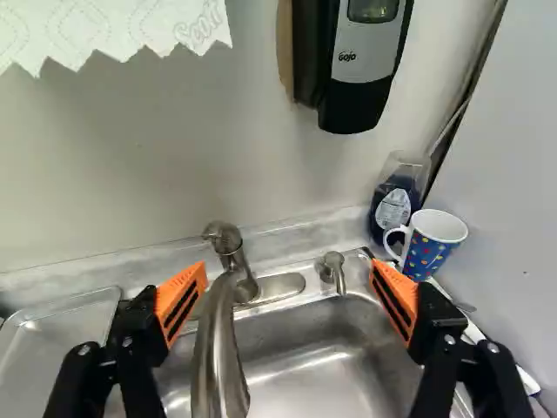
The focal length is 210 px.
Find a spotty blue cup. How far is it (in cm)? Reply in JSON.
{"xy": [433, 232], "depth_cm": 36.8}
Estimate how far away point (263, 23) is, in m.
0.262
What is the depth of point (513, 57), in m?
0.260
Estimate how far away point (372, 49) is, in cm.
22.4
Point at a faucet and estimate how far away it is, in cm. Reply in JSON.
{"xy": [219, 385], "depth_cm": 17.4}
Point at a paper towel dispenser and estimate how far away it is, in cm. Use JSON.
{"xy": [349, 41], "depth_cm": 21.7}
